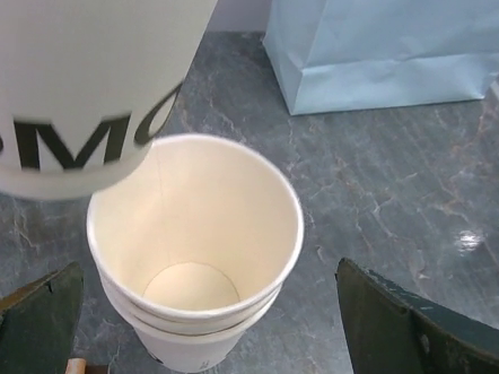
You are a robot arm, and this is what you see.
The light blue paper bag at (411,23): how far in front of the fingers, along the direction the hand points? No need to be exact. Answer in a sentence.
The approach depth from the fingertips to the light blue paper bag at (411,23) is about 0.26 metres.
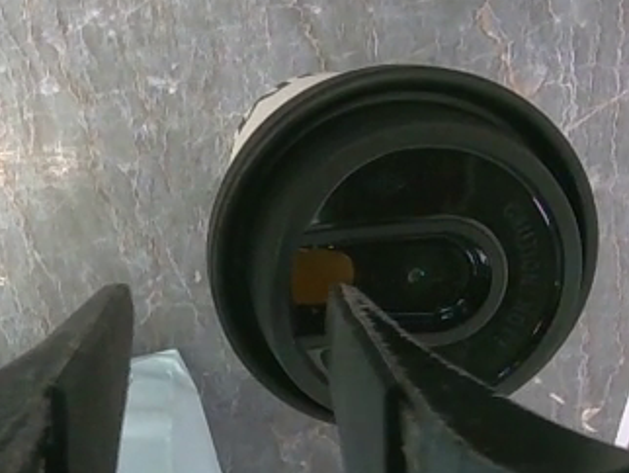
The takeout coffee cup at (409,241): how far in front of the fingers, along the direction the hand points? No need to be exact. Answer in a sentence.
The approach depth from the fingertips to the takeout coffee cup at (409,241) is about 0.02 metres.
